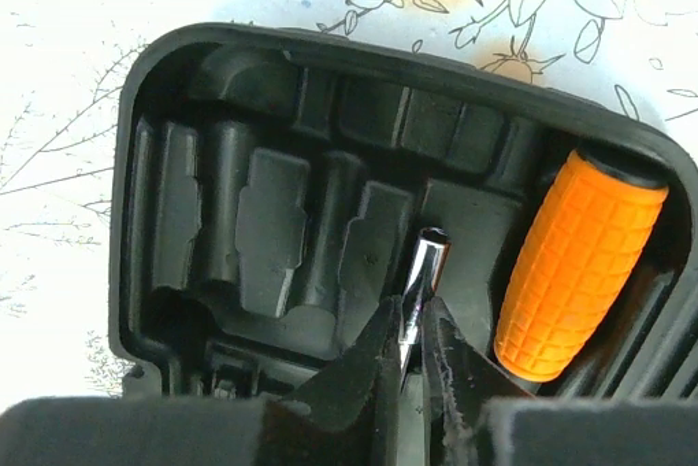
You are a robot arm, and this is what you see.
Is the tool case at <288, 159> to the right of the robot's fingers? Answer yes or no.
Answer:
no
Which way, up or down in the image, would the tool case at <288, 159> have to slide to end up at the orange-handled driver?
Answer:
down
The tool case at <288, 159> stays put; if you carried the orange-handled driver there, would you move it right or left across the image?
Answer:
left
